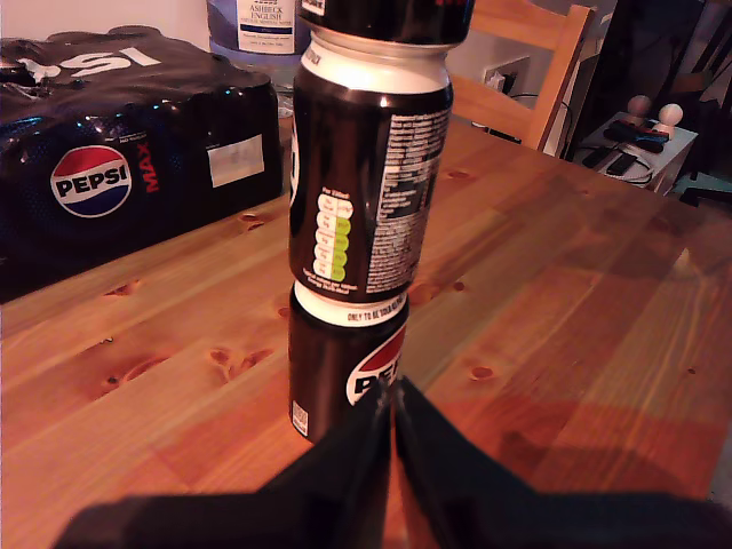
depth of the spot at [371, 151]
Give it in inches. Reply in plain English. In this image, the depth of the spot at [371, 151] is roughly 7.6 inches.
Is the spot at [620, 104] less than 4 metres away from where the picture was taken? yes
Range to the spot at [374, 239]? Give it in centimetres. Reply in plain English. The spot at [374, 239] sits 21.7 centimetres from the camera.
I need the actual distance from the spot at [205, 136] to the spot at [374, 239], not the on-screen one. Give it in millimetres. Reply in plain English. Measured in 3D, the distance from the spot at [205, 136] to the spot at [374, 239] is 303 millimetres.
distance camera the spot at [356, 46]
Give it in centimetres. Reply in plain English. The depth of the spot at [356, 46] is 17.3 centimetres.
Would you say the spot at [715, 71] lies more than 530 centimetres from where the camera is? no
